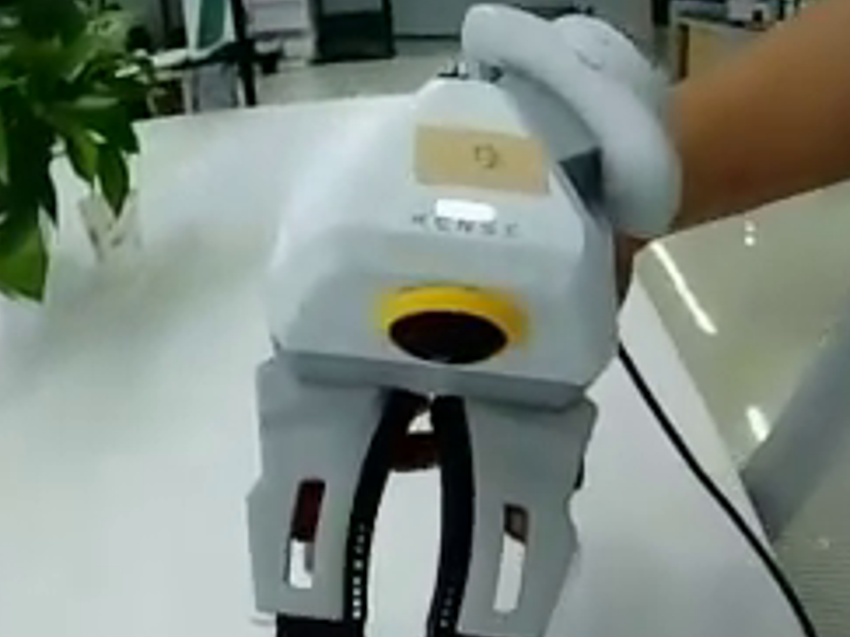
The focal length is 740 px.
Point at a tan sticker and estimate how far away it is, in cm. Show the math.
Pixel: (487, 159)
Edges: (419, 154), (548, 164)
Span in the image = √((548 - 419)² + (164 - 154)²) = 129 px
Physical span ≈ 2.4 cm
Depth = focal length × physical span / span in the image = 740 × 2.4 / 129 = 13.8 cm
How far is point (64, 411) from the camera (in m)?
0.539
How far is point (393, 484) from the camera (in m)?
0.435
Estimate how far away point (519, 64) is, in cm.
14.0
